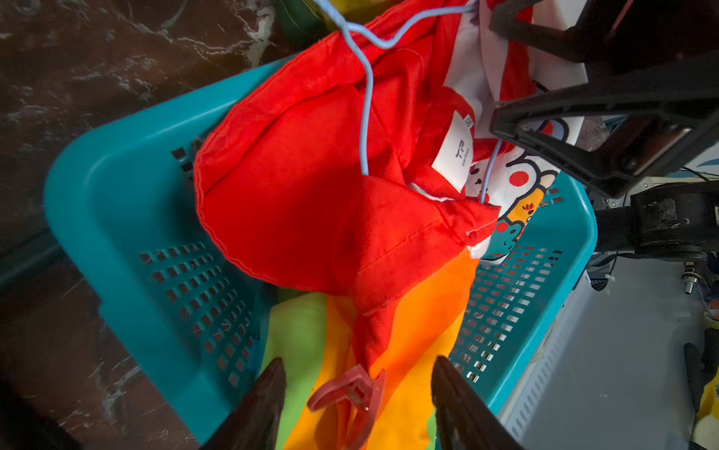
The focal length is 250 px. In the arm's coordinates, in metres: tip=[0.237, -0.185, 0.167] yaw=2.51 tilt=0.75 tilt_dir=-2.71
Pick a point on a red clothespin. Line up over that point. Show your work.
Red clothespin: pixel (355, 388)
Where the gripper would land: (319, 333)
Offset right in the image ≈ 0.009 m
Offset up in the image ≈ -0.018 m
Image right, in the arm's axes = (cos(yaw), sin(yaw)) = (cos(2.51), sin(2.51)) = (-0.807, 0.590)
Image up, in the arm's axes = (-sin(yaw), cos(yaw)) = (-0.590, -0.807)
Move = offset right × image right + offset up × image up = 0.009 × (-0.807, 0.590) + (-0.018) × (-0.590, -0.807) = (0.003, 0.020) m
Target = tip + move = (0.237, -0.185) + (0.003, 0.020) = (0.240, -0.165) m
Distance to move = √(0.003² + 0.020²) = 0.02022 m
Lined up to begin with (within 0.02 m)? 0.02022 ≥ 0.02, so no
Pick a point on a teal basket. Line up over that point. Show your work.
Teal basket: pixel (183, 308)
Where the gripper would land: (319, 333)
Offset right in the image ≈ -0.069 m
Offset up in the image ≈ 0.015 m
Image right, in the arm's axes = (cos(yaw), sin(yaw)) = (cos(2.51), sin(2.51)) = (-0.807, 0.590)
Image up, in the arm's axes = (-sin(yaw), cos(yaw)) = (-0.590, -0.807)
Move = offset right × image right + offset up × image up = -0.069 × (-0.807, 0.590) + 0.015 × (-0.590, -0.807) = (0.047, -0.053) m
Target = tip + move = (0.237, -0.185) + (0.047, -0.053) = (0.284, -0.238) m
Distance to move = √(0.047² + (-0.053)²) = 0.071 m
Lined up to begin with (within 0.02 m)? 0.071 ≥ 0.02, so no
